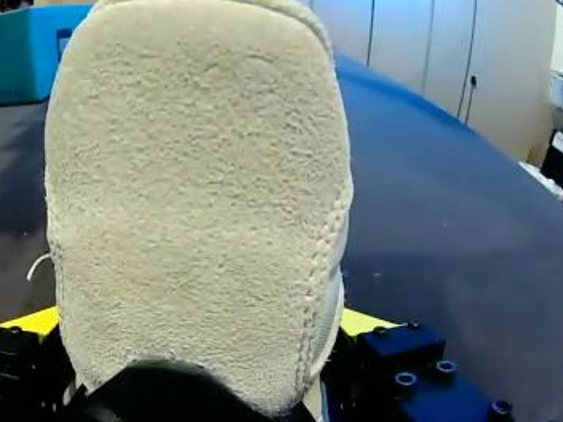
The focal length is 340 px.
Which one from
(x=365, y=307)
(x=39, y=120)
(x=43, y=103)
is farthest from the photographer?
(x=43, y=103)

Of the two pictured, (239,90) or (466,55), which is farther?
(466,55)

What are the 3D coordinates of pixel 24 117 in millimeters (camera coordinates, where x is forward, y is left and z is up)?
(315, 310, 112)

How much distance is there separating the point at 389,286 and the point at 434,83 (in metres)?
2.418

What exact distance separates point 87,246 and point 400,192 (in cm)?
24.2

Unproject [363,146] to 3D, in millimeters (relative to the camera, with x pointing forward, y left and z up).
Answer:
(331, -85, 63)

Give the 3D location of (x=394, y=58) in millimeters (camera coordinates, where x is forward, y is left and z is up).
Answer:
(1990, -792, 960)

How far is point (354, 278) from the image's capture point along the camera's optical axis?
17.3 cm

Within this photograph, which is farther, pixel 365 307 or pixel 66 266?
pixel 365 307

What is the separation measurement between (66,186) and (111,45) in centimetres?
2.7

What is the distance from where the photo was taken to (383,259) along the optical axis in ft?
0.617

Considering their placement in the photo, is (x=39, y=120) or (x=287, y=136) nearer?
(x=287, y=136)

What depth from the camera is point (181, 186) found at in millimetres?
54

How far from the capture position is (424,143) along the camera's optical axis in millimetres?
367

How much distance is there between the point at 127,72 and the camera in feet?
0.158

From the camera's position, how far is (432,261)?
19.1 cm

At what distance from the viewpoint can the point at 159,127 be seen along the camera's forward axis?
0.051 m

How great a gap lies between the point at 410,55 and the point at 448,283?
7.185ft

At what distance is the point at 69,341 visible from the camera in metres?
0.059

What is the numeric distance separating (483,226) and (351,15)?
210.4cm

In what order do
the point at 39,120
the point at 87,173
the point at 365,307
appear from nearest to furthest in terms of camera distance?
the point at 87,173, the point at 365,307, the point at 39,120

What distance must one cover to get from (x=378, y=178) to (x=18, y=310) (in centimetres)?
26.5

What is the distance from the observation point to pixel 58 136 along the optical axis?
0.165 feet
